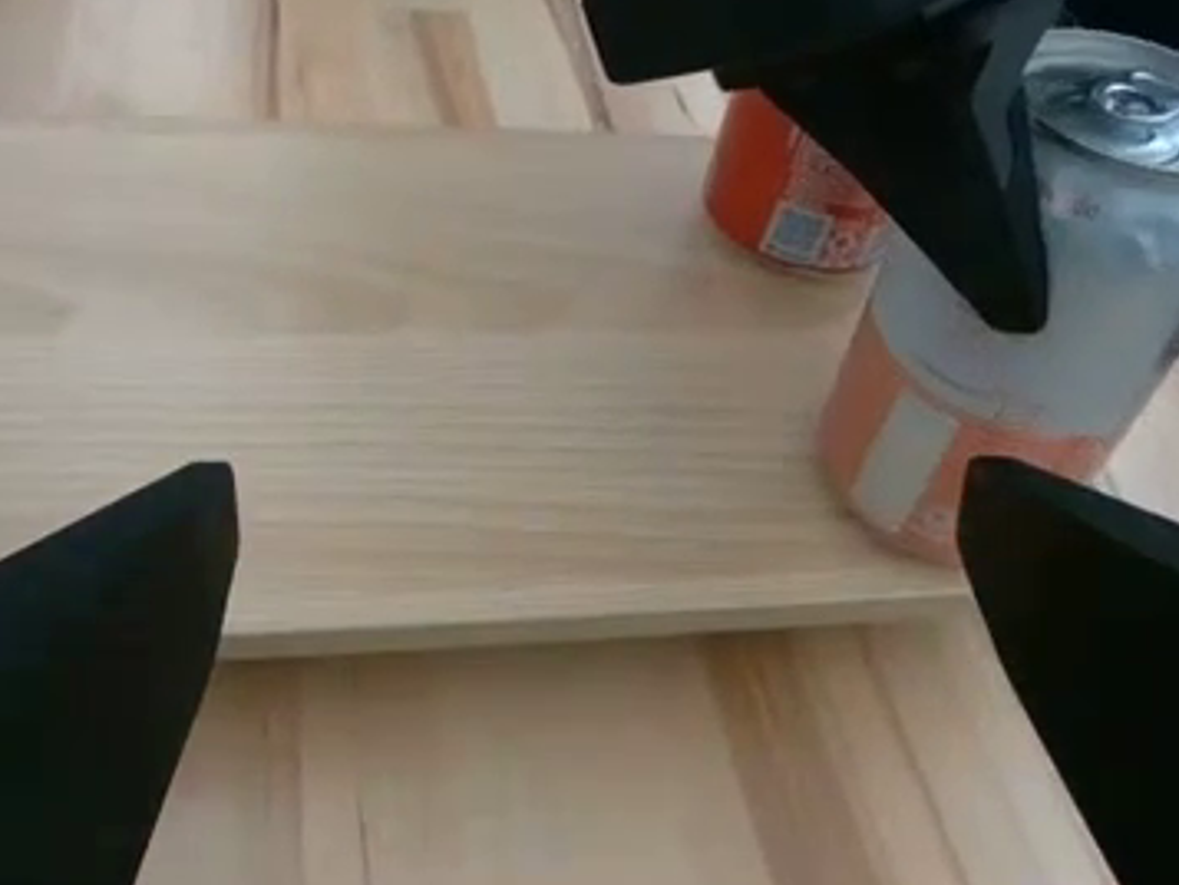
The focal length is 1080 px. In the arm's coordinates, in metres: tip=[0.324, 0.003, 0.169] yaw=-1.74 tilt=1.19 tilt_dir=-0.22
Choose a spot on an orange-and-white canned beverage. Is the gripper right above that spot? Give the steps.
Orange-and-white canned beverage: pixel (1012, 351)
Going straight down, the gripper lands: below the image
Offset right in the image ≈ 0.108 m
Offset up in the image ≈ 0.100 m
Image right, in the arm's axes = (cos(yaw), sin(yaw)) = (cos(-1.74), sin(-1.74)) = (-0.168, -0.986)
Image up, in the arm's axes = (-sin(yaw), cos(yaw)) = (0.986, -0.168)
Move = offset right · image right + offset up · image up = 0.108 · (-0.168, -0.986) + 0.100 · (0.986, -0.168) = (0.080, -0.123) m
Target = tip + move = (0.324, 0.003) + (0.080, -0.123) = (0.404, -0.120) m
Distance to move = √(0.080² + (-0.123)²) = 0.147 m
Lined up (within 0.02 m)? 0.147 ≥ 0.02, so no
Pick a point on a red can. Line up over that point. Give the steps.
Red can: pixel (784, 206)
Going straight down, the gripper lands: below the image
Offset right in the image ≈ 0.087 m
Offset up in the image ≈ 0.202 m
Image right, in the arm's axes = (cos(yaw), sin(yaw)) = (cos(-1.74), sin(-1.74)) = (-0.168, -0.986)
Image up, in the arm's axes = (-sin(yaw), cos(yaw)) = (0.986, -0.168)
Move = offset right · image right + offset up · image up = 0.087 · (-0.168, -0.986) + 0.202 · (0.986, -0.168) = (0.185, -0.120) m
Target = tip + move = (0.324, 0.003) + (0.185, -0.120) = (0.509, -0.117) m
Distance to move = √(0.185² + (-0.120)²) = 0.221 m
Lined up to begin with (within 0.02 m)? 0.221 ≥ 0.02, so no
